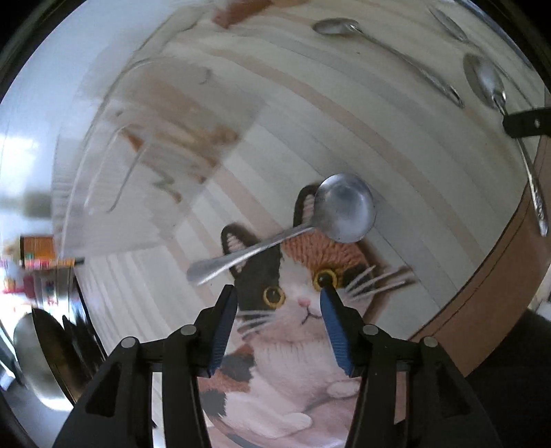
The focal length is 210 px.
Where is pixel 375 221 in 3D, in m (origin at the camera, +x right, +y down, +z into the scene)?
(0.065, -0.008, 0.130)

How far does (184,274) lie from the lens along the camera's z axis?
186 millimetres

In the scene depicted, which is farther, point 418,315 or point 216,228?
point 216,228

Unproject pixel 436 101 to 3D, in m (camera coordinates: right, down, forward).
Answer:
(0.127, -0.105, 0.107)

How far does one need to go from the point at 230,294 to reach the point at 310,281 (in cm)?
6.5

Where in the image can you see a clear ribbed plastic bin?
[144,145]

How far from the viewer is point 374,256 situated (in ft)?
0.426

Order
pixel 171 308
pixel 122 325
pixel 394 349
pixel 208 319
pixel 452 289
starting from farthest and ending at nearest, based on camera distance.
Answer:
pixel 122 325 > pixel 171 308 > pixel 452 289 > pixel 208 319 > pixel 394 349

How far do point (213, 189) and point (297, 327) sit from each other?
13.2 centimetres

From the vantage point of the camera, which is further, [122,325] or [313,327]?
[122,325]

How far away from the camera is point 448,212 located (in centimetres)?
11.0

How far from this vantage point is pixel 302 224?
145 millimetres

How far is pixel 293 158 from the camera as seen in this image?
149 mm

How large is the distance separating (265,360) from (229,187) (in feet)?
0.487

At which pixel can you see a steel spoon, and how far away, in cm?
(339, 210), 13.5 cm

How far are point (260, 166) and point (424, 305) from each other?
0.160 metres

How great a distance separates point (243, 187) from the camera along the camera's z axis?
0.164m

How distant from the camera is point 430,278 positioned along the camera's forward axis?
0.377 feet

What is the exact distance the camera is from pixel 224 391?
174mm
